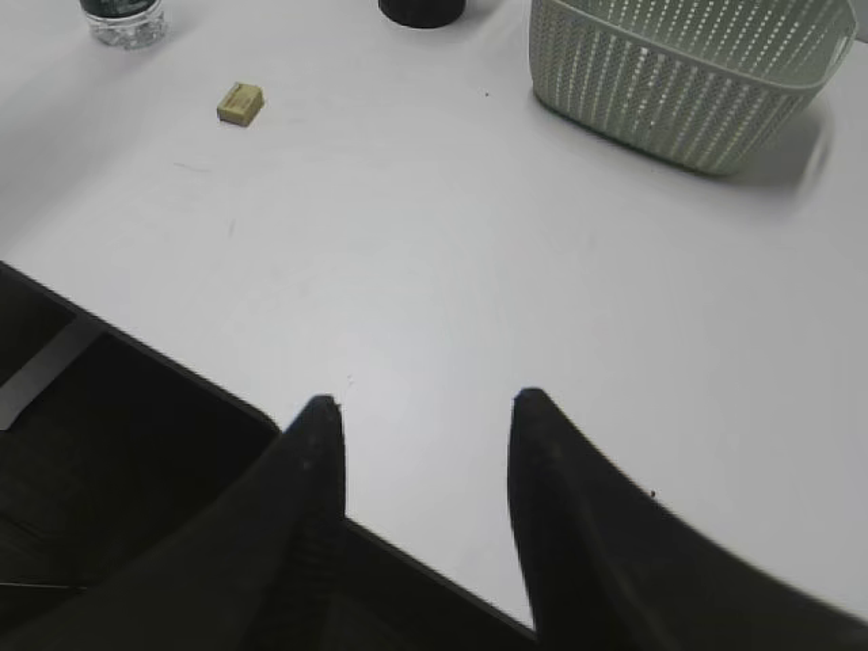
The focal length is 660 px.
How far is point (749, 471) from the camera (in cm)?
35.6
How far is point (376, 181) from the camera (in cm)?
46.2
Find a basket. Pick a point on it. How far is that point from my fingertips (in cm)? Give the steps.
Where the fingertips would meet: pixel (430, 440), depth ≈ 12.1 cm
Basket: pixel (677, 82), depth ≈ 42.9 cm
Ahead = object depth - fingertip depth = 42.9 - 12.1 = 30.8 cm
Right of the fingertips ≈ 15.5 cm
Down from the fingertips ≈ -16.6 cm
Straight-line distance = √(ahead² + right² + down²) = √(30.8² + 15.5² + (-16.6)²) = 38.3 cm
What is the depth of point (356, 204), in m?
0.449
